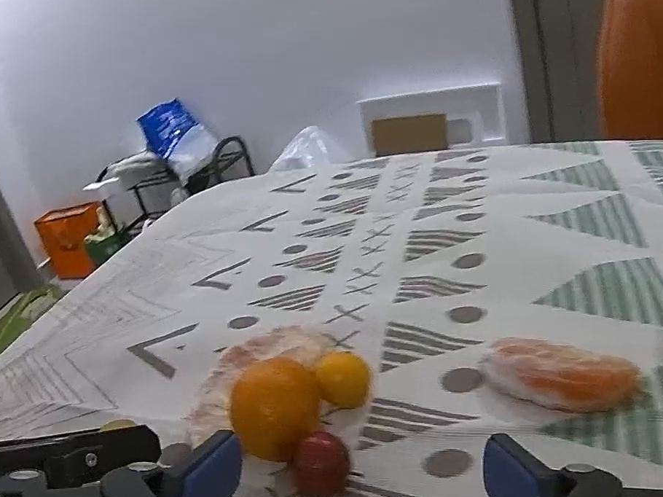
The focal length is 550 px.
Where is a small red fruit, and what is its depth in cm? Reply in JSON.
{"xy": [320, 461], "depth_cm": 19.4}
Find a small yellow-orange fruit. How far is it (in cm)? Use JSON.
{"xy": [343, 380], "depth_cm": 23.2}
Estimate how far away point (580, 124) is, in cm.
151.1
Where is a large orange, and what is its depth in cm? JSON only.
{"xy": [275, 407], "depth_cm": 20.7}
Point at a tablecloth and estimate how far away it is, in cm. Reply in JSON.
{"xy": [417, 238], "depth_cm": 34.2}
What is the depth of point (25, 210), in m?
2.38
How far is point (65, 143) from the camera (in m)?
2.13
